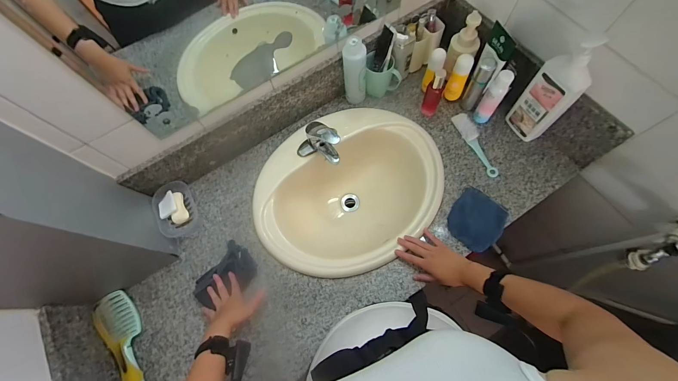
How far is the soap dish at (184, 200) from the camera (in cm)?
79.9
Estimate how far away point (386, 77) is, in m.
0.840
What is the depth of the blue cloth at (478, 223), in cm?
74.8
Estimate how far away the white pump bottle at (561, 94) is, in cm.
71.4
